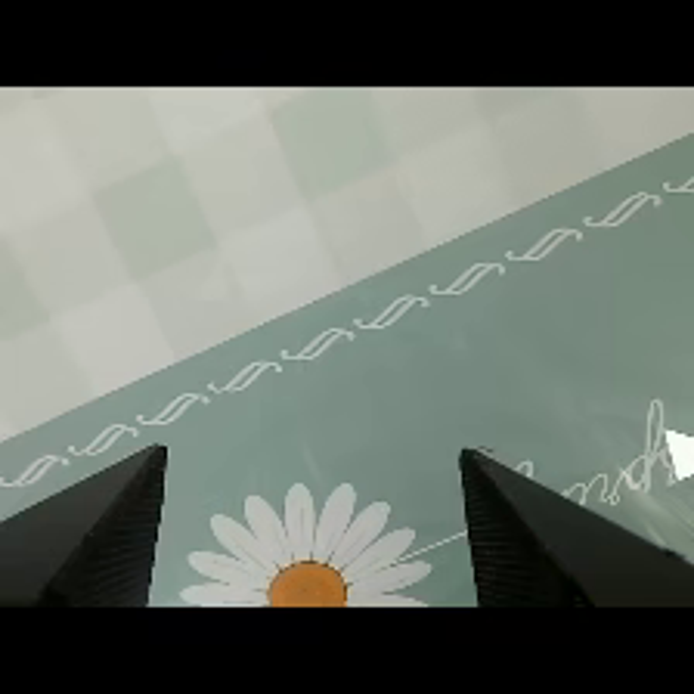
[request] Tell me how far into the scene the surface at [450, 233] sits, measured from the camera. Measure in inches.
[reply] 12.2 in
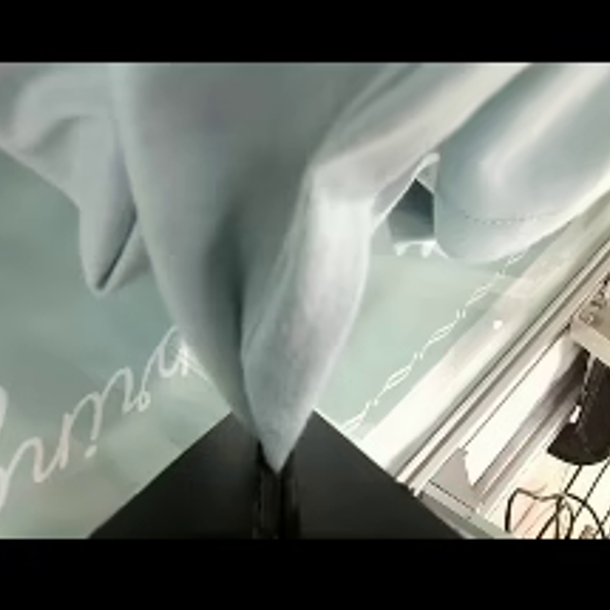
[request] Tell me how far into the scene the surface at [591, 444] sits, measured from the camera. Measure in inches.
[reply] 21.7 in
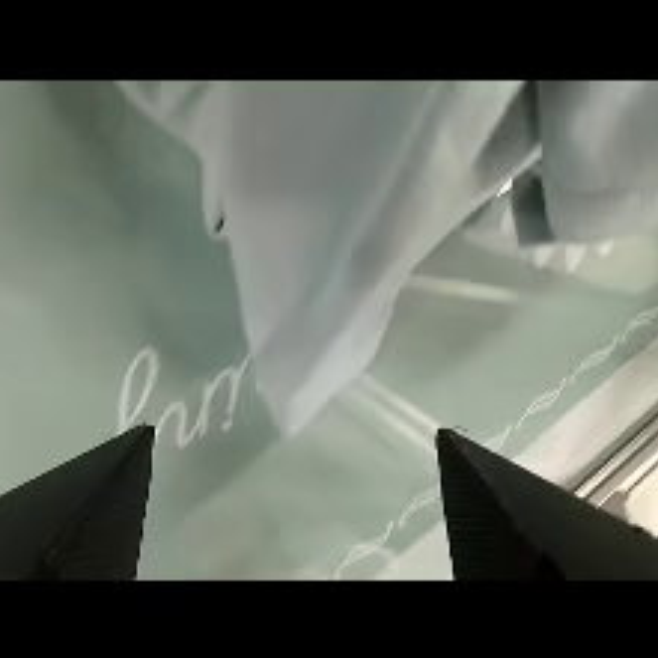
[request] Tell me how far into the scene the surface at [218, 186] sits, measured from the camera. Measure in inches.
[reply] 7.7 in
